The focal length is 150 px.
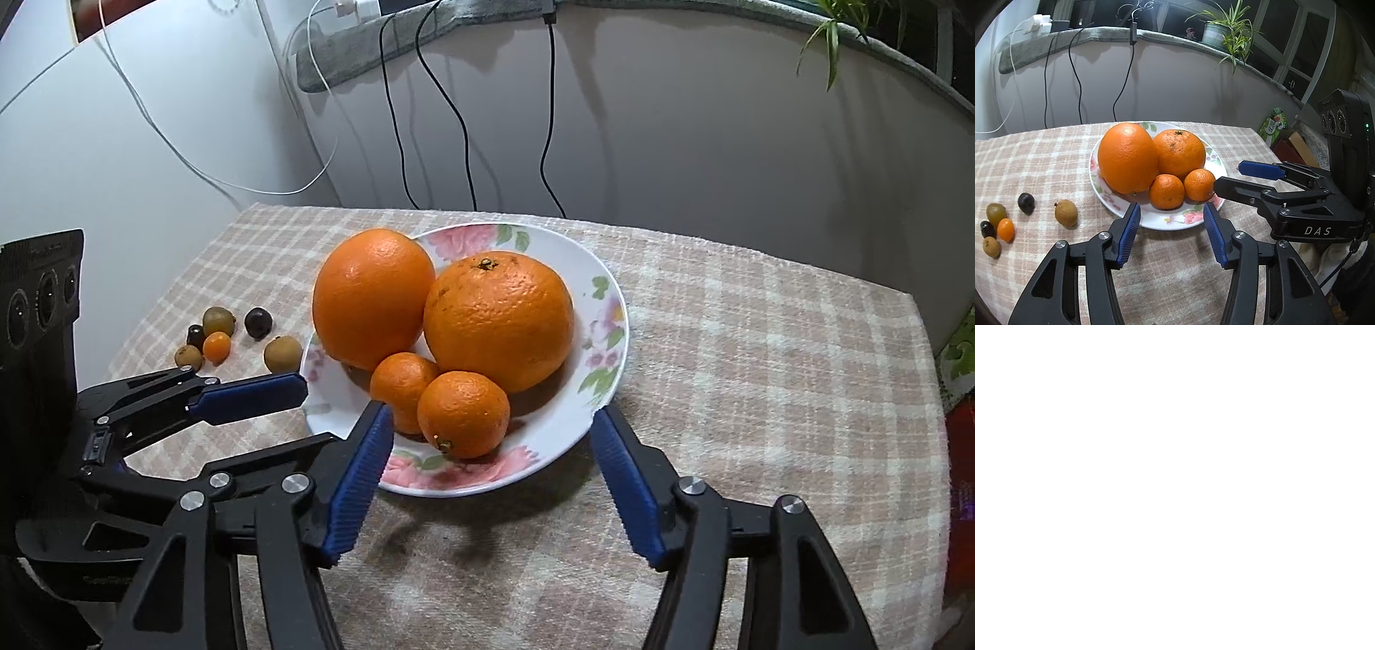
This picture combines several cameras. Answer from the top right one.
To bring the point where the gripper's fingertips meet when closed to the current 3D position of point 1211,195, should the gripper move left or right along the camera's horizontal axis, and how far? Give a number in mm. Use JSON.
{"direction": "right", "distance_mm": 44}

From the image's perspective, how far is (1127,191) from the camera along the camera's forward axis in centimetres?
14.5

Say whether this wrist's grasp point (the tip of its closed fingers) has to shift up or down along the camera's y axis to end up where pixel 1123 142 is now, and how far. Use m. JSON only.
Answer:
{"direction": "up", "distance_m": 0.056}

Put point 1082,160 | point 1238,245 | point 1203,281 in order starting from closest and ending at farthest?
point 1238,245 → point 1203,281 → point 1082,160

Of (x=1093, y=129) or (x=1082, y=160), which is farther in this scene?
(x=1093, y=129)

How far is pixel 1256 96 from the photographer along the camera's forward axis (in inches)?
22.72

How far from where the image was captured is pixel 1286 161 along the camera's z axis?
0.501 feet

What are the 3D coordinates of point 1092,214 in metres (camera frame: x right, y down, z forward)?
(-0.089, 0.054, 0.150)

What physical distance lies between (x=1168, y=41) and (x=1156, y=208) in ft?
1.381

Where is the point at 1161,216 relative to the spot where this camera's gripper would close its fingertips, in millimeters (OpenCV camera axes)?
(-10, 16, 19)

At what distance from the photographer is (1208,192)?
0.162 meters

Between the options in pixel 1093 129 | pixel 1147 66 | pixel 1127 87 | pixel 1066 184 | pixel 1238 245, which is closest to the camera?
pixel 1238 245

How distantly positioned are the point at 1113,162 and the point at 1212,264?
148 millimetres

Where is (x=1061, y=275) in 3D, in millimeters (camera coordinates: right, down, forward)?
(-51, 51, 43)

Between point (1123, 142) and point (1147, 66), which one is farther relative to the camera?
point (1147, 66)

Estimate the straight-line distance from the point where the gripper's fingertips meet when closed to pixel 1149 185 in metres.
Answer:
0.037

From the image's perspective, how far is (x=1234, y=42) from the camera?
0.293 m

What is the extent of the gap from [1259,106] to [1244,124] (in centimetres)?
12.6

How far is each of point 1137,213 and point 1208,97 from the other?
0.523 meters

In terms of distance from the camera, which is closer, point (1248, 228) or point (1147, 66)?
point (1248, 228)

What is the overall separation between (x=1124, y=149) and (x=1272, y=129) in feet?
2.693

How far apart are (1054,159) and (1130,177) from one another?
147 millimetres

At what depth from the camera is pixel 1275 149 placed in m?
0.710

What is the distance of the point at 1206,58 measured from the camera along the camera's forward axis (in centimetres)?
39.3

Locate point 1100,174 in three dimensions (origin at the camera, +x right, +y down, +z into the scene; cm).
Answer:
(-7.3, 0.8, 14.7)

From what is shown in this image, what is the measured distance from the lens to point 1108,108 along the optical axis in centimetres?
42.4

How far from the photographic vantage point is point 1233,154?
0.304m
